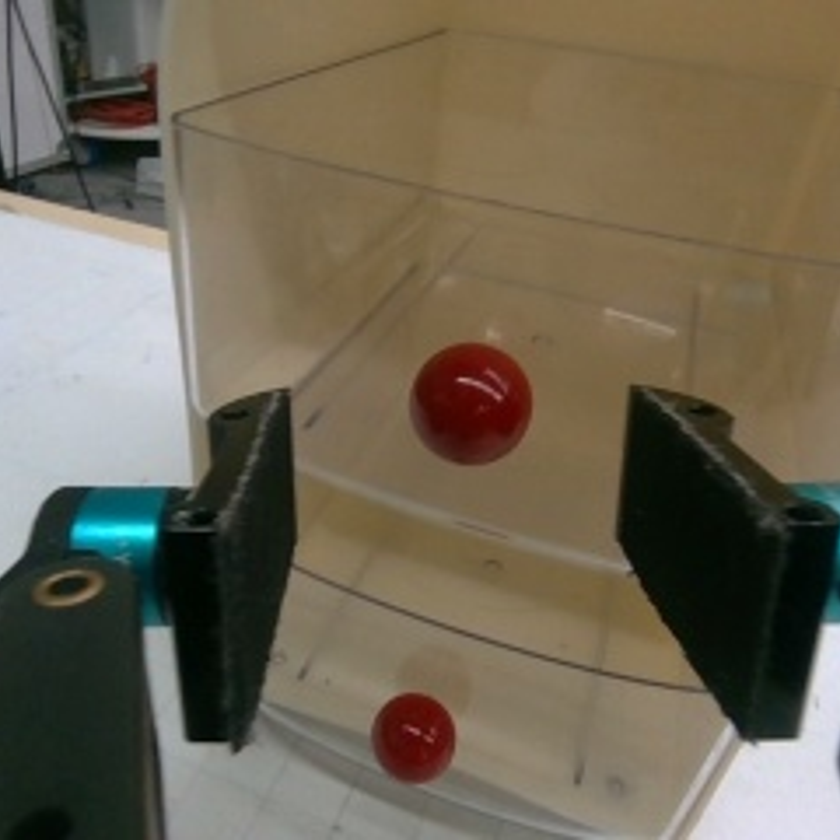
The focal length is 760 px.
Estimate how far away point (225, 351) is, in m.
0.158
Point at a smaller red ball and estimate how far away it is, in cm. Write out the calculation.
Pixel: (411, 726)
Opposite edges: (413, 694), (413, 782)
Apparent size = 782 − 694 = 88 px
True size ≈ 1.6 cm
Distance from the camera = focal length × true size / apparent size = 760 × 1.6 / 88 = 13.8 cm
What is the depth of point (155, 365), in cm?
36.7
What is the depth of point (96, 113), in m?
2.491
